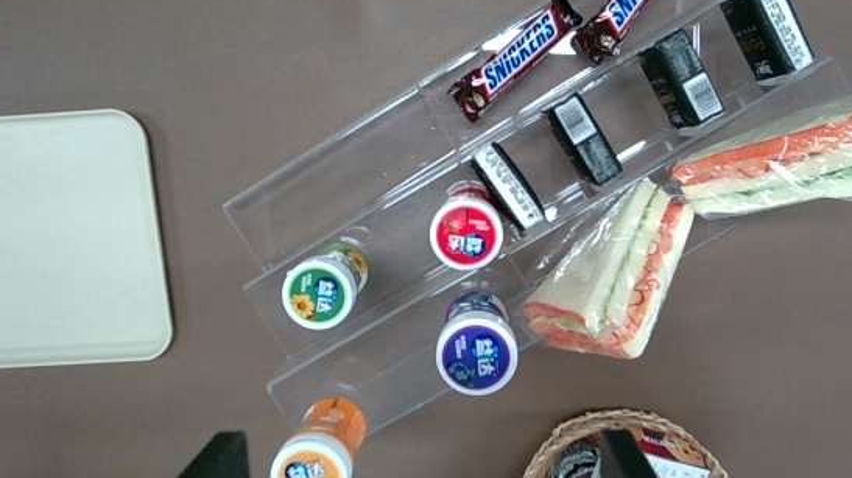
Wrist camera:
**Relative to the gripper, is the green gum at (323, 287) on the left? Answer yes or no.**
yes

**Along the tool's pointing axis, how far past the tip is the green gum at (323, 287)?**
303 mm

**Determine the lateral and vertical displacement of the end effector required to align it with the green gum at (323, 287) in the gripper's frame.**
left: 103 mm; down: 30 mm

